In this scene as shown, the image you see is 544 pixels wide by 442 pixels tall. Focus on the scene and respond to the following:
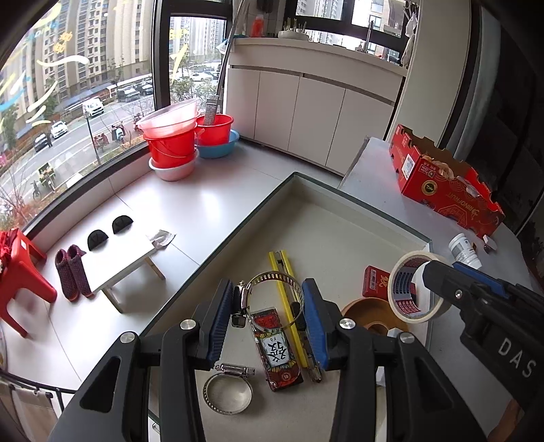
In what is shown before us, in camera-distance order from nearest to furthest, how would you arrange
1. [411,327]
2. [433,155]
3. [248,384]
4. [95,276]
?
[248,384], [411,327], [433,155], [95,276]

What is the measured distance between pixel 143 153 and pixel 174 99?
1.425 ft

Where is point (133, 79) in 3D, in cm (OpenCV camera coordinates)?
(-80.9, -92.8, 81.1)

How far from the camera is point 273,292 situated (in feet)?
0.595

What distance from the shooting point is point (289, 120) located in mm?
1217

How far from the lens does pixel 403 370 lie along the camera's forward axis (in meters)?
0.048

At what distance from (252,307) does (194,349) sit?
0.106 meters

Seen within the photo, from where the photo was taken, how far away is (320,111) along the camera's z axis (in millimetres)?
1063

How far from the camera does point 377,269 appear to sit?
19.4cm

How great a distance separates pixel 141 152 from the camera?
1095 mm

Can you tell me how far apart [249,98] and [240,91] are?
0.308 feet

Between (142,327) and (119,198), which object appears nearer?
(142,327)

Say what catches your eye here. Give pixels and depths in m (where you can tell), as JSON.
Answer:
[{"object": "red box", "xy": [376, 282], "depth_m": 0.183}, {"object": "metal hose clamp", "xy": [272, 296], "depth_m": 0.179}, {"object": "shallow grey tray", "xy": [340, 218], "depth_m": 0.260}, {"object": "card pack", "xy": [275, 347], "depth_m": 0.137}, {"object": "white stool", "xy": [116, 262], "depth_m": 0.550}, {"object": "yellow utility knife", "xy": [289, 292]}]

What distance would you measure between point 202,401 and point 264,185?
3.800 ft

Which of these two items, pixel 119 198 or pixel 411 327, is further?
pixel 119 198

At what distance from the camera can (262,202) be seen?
0.214 m

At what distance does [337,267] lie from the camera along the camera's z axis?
20.8 cm

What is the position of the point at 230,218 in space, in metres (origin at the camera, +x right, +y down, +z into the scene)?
(-0.175, -0.066, 0.998)
